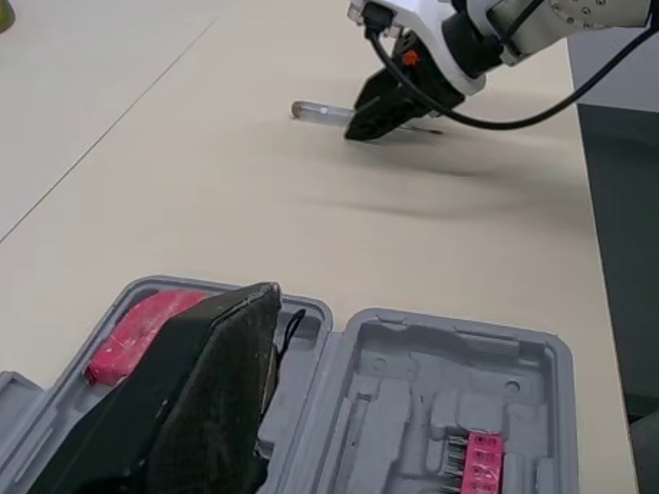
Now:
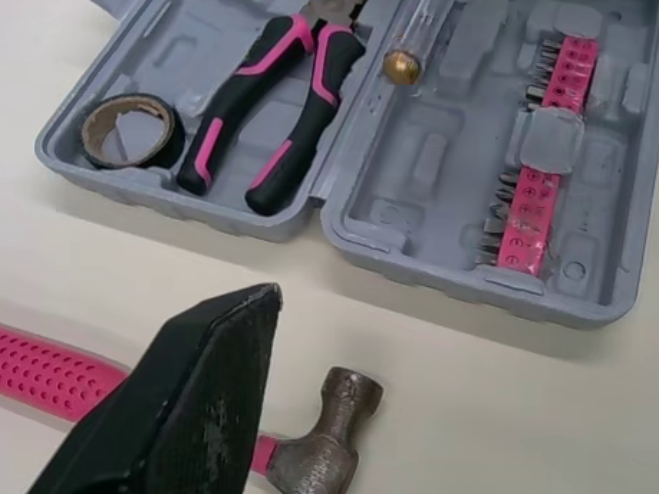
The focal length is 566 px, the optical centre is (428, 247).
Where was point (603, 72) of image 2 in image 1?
[511, 476]
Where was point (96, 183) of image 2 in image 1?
out of view
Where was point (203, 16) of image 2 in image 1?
hidden
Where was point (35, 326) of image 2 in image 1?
out of view
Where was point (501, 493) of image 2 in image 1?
out of view
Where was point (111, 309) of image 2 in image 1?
out of view
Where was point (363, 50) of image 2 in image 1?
[265, 476]
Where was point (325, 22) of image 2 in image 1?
hidden
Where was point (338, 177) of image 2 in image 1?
out of view
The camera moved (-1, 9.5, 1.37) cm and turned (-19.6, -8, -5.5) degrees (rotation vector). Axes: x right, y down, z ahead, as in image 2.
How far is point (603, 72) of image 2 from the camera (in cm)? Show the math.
Same point in image 1: (511, 476)
Lens distortion: small
Corrected for the turn = (511, 476) rotated by (19.6, 8, 5.5) degrees = (572, 284)
Disparity in y = 284 - 72 = 212 px
Pixels from centre = 284 - 247 = 37 px
Depth = (focal length × move down - pixels from centre × move ahead) / disparity = (566 × 9.5 - 37 × 1.37) / 212 = (5377 - 50.69) / 212 = 5326.31 / 212 = 25.1 cm
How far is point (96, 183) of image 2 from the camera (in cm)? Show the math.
Same point in image 1: out of view, so can't triangulate
Depth ≈ 22.3 cm
